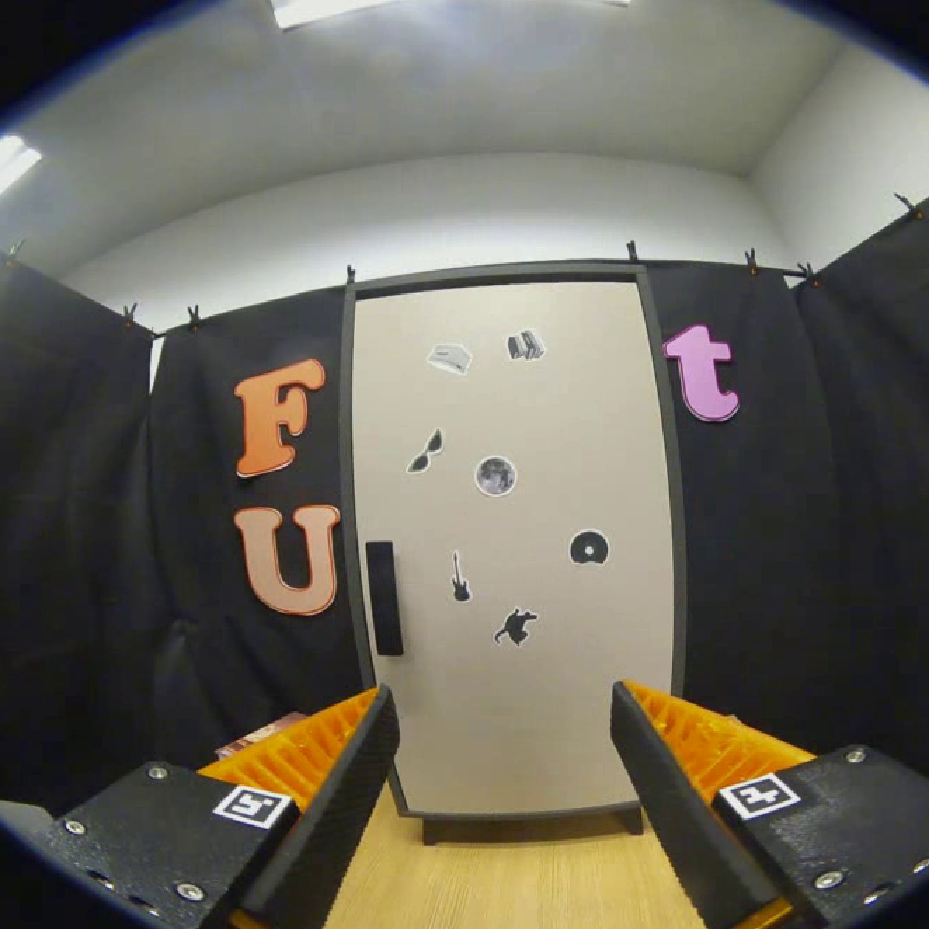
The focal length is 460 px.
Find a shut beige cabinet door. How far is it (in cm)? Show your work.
Position in the image: (519, 539)
Endpoints: (359, 552), (682, 532)
Span in pixels = sqrt((682 - 359)^2 + (552 - 532)^2) = 324 px
Real span ≈ 35.7 cm
Depth = focal length * real span / span in pixels = 460 * 35.7 / 324 = 50.7 cm
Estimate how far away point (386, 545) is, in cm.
46.8
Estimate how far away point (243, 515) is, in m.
1.011
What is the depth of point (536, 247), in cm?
121.0
